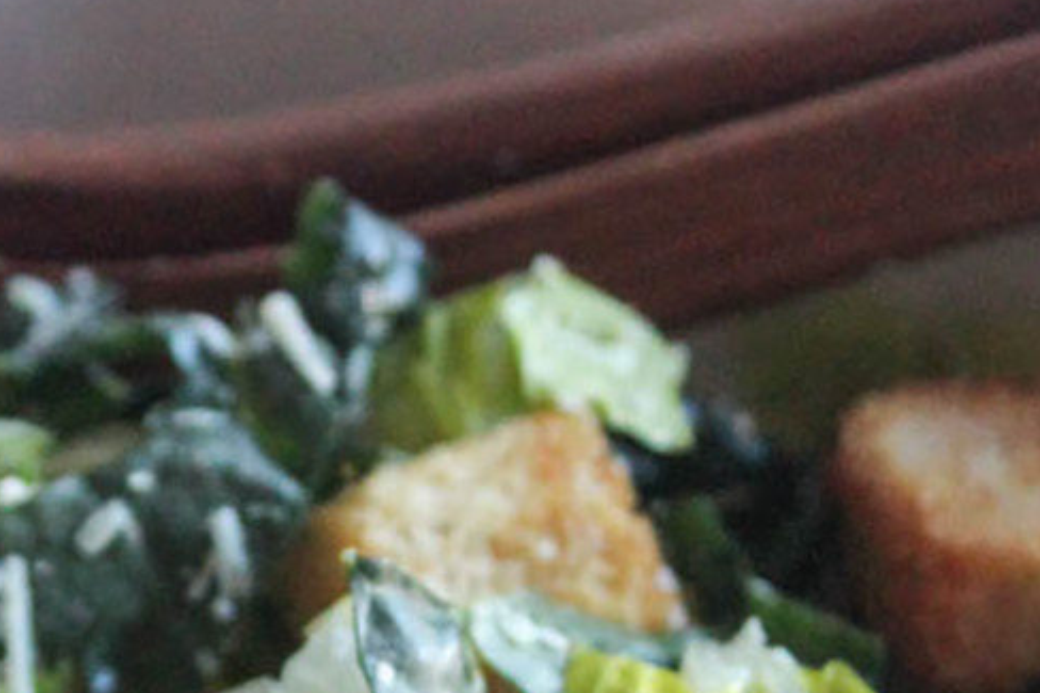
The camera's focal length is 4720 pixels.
| longest extent of the golden crouton at pixel 497,523 | 1.3 inches. |
